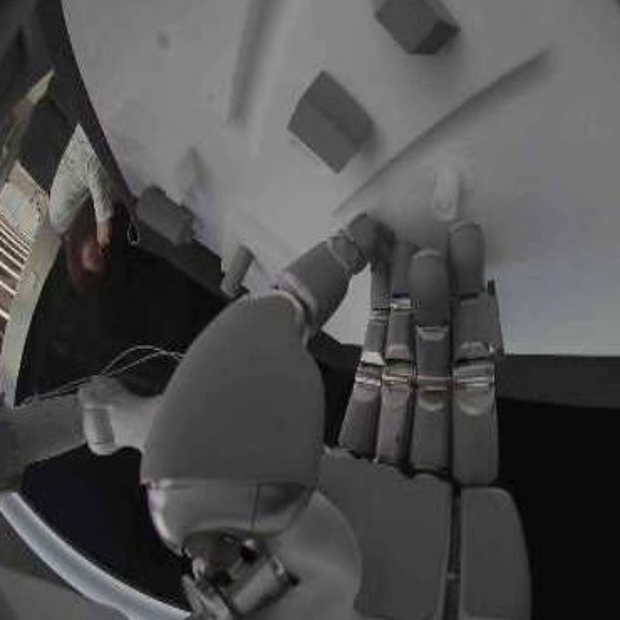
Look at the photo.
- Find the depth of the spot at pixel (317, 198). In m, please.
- 0.114 m.
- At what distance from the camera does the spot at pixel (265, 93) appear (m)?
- 0.081 m.
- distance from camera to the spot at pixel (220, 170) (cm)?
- 13.8 cm.
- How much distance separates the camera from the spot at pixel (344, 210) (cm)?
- 11.7 cm.
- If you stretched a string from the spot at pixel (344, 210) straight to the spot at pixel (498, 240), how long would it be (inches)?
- 3.1 in.
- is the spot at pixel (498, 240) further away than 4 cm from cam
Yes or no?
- Yes.
